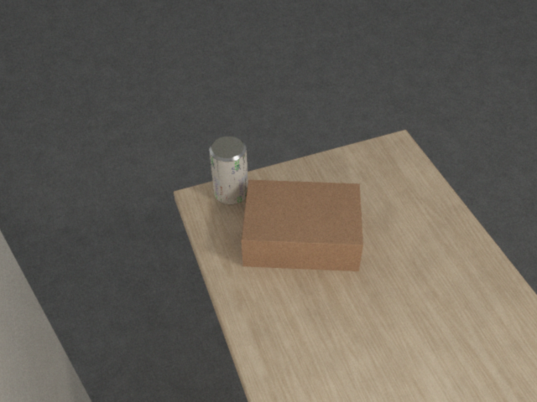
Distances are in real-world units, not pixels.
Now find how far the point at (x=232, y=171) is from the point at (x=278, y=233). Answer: 154 millimeters.
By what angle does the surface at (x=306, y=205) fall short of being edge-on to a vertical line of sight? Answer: 90°.
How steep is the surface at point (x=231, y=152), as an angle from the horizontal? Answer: 1°.
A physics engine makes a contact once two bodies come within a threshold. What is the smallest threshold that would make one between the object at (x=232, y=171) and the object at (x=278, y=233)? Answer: 17 millimeters.
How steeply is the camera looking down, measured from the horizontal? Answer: 48°.
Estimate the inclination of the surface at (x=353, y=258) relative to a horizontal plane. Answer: 90°.
